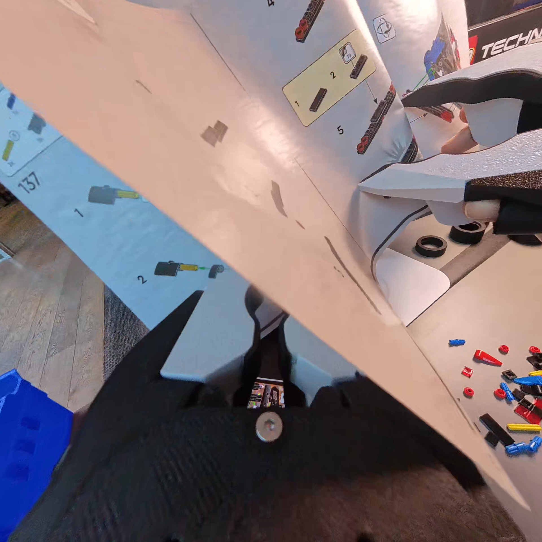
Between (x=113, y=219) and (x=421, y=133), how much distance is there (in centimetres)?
23.5

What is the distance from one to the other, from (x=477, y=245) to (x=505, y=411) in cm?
25.8

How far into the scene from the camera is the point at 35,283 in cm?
207.7

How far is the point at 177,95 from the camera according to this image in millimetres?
95

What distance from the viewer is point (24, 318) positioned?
1711mm

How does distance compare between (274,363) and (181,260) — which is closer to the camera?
(181,260)

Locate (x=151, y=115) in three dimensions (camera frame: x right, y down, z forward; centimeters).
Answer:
(-3.7, -4.8, 7.1)

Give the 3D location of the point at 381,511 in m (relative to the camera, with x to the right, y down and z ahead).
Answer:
(0.019, 0.041, 0.039)

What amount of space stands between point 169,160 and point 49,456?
14.50 inches

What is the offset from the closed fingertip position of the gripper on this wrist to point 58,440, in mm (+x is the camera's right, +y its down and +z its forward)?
(-253, 216, 118)

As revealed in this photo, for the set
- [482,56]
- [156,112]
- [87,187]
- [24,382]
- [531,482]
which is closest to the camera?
[156,112]

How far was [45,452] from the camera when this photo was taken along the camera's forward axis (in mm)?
247

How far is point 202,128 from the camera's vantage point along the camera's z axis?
0.349 feet

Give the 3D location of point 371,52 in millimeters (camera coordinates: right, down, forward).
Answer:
(70, -152, 158)

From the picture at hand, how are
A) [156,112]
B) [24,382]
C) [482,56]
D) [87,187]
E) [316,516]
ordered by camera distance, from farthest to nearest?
[482,56], [24,382], [87,187], [156,112], [316,516]

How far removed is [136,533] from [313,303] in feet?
0.192

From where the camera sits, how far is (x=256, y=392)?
27.6cm

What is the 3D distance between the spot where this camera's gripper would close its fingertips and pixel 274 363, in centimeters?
20.2

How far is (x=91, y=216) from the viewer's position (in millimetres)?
120

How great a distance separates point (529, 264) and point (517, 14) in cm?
32.2

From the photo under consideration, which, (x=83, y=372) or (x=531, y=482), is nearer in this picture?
(x=531, y=482)

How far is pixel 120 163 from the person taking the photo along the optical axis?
0.048 meters

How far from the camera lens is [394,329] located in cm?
9.7

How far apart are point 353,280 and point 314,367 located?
0.073 meters

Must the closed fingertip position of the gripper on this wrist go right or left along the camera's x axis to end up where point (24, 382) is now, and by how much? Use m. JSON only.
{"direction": "left", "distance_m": 0.283}

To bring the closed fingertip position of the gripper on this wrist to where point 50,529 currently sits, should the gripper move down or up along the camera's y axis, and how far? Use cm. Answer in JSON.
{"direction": "down", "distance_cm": 5.9}

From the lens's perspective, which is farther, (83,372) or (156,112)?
(83,372)
